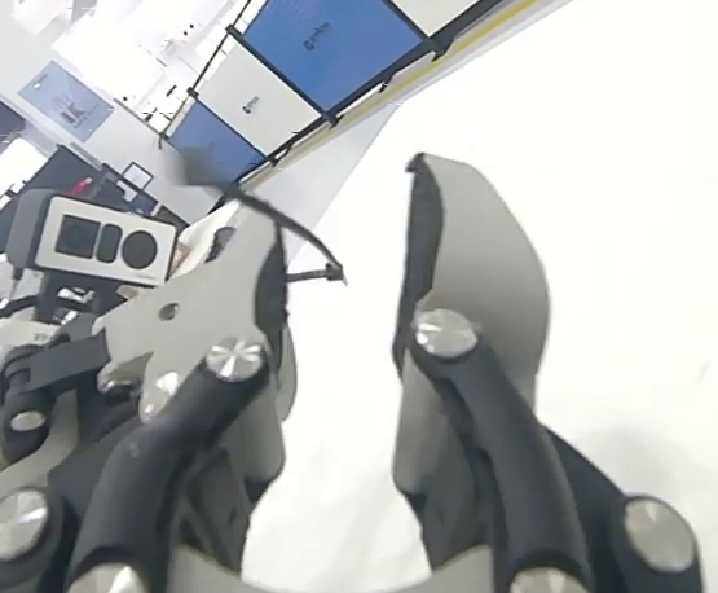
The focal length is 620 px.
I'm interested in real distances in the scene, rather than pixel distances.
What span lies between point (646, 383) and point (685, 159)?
13.1 centimetres

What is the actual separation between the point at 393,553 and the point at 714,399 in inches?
6.45

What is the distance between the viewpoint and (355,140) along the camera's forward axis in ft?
11.32

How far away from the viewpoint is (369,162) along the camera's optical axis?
0.74m

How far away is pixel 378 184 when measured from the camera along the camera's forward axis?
2.157ft

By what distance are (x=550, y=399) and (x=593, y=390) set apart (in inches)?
0.87

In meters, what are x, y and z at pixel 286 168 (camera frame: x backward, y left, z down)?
(-4.423, 0.526, -1.034)

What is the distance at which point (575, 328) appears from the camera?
0.968ft

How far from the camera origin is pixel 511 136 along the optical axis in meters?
0.47

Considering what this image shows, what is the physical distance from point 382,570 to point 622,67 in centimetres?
34.9

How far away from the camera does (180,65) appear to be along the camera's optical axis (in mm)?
6144

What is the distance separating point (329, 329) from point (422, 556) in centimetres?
26.9

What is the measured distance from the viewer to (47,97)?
5273 millimetres

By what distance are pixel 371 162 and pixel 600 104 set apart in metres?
0.38

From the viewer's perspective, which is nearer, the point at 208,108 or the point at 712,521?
the point at 712,521

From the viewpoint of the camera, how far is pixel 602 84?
1.313 ft

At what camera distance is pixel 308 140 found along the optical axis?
4.48 meters

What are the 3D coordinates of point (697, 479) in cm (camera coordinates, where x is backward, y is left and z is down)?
(-20.8, -11.5, 5.9)

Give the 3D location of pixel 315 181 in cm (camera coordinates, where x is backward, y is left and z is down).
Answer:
(-356.7, 24.5, -75.1)
